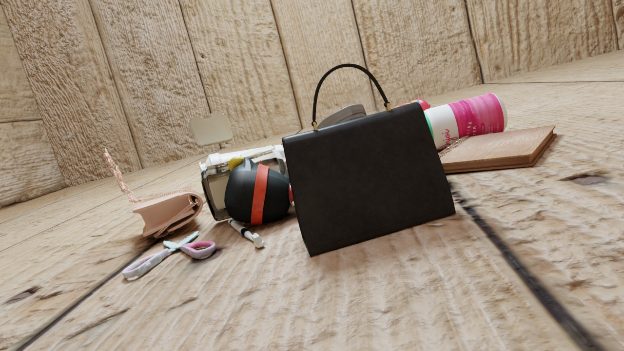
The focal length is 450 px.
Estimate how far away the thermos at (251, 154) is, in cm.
117.0
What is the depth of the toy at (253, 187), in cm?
69.8
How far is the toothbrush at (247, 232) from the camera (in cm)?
65.8
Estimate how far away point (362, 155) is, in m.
0.488
